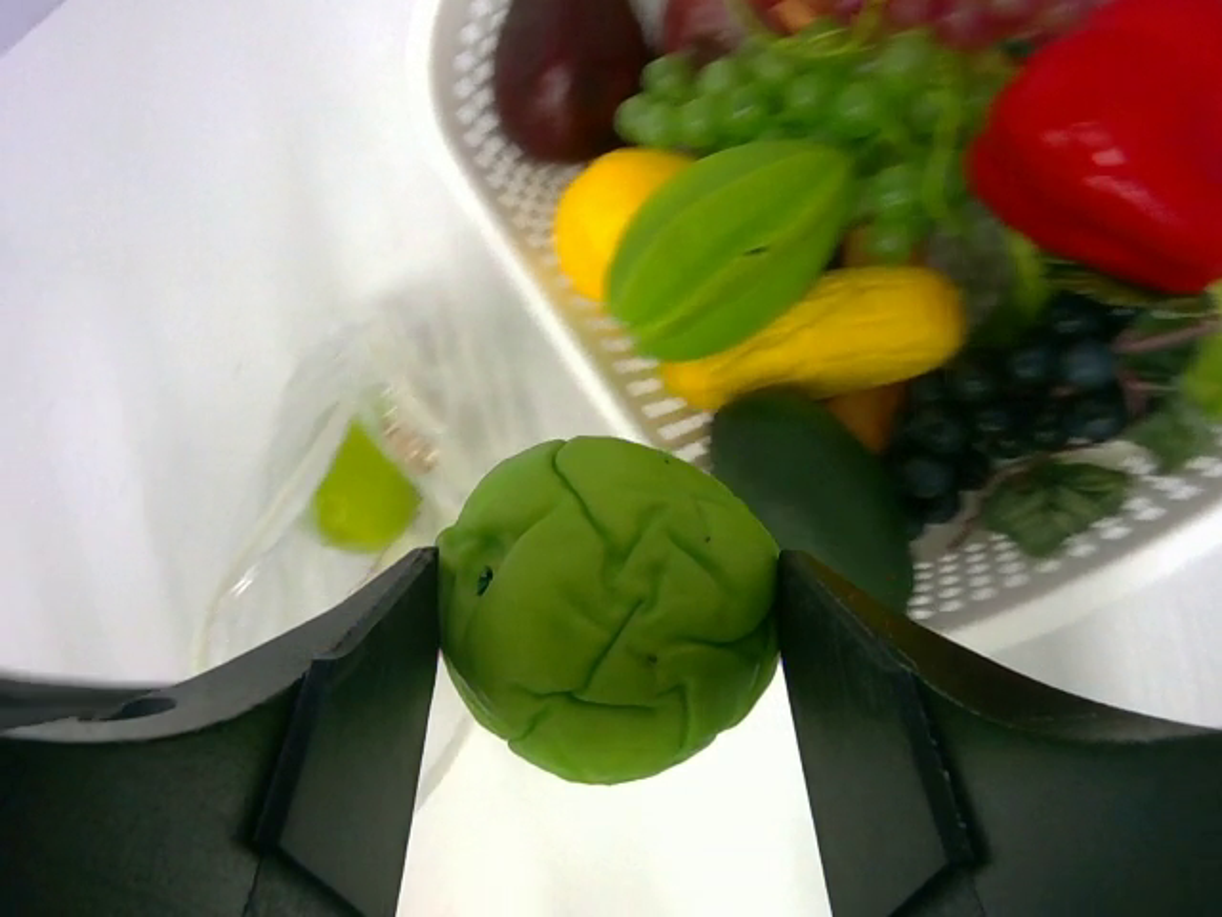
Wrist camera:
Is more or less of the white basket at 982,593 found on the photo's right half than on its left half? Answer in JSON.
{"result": "more"}
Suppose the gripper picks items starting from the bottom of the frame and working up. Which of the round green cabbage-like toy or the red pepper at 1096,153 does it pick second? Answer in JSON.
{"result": "the red pepper"}
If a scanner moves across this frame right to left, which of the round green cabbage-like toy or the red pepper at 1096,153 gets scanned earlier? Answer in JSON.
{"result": "the red pepper"}
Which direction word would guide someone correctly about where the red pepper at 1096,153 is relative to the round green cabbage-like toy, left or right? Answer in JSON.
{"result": "right"}
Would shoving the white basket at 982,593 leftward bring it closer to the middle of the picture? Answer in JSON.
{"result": "yes"}
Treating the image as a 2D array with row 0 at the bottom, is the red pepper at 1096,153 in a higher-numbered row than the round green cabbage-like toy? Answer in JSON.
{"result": "yes"}
